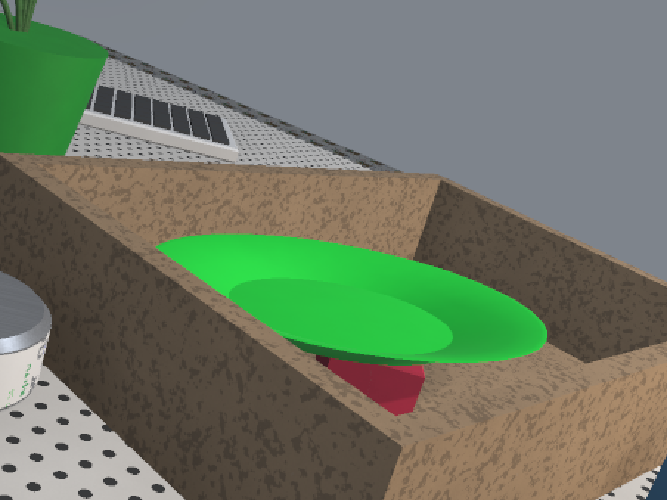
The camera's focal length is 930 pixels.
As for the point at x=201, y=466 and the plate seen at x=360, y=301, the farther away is the plate seen at x=360, y=301.
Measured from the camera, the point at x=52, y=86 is 580 mm away.
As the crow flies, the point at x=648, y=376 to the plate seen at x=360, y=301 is 147 mm.
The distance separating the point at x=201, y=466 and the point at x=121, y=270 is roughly 87 mm.
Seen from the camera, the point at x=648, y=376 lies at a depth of 449 mm.
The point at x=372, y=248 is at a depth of 689 mm.
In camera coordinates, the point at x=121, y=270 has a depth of 383 mm.
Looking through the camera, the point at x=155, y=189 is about 509 mm away.
